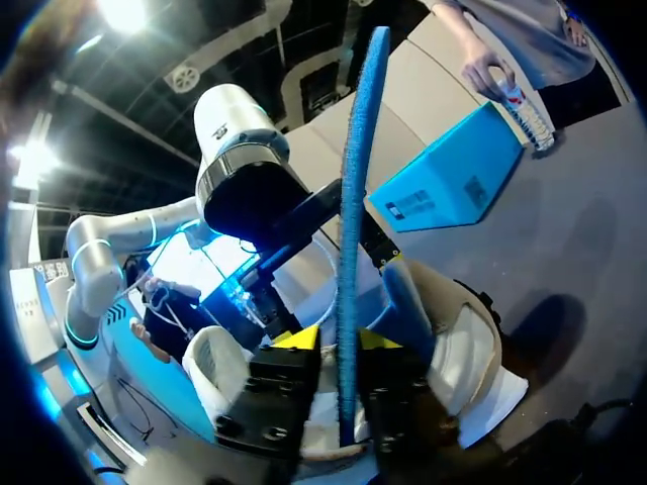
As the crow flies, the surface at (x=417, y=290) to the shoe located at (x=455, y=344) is 3.3 centimetres.
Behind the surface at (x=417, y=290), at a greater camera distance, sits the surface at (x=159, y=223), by 33.6 centimetres.
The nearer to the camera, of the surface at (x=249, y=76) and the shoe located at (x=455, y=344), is the shoe located at (x=455, y=344).
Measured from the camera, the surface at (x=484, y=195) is 29.8 centimetres away.
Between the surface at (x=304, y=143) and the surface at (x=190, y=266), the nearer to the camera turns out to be the surface at (x=190, y=266).
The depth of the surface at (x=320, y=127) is 192.9 centimetres.
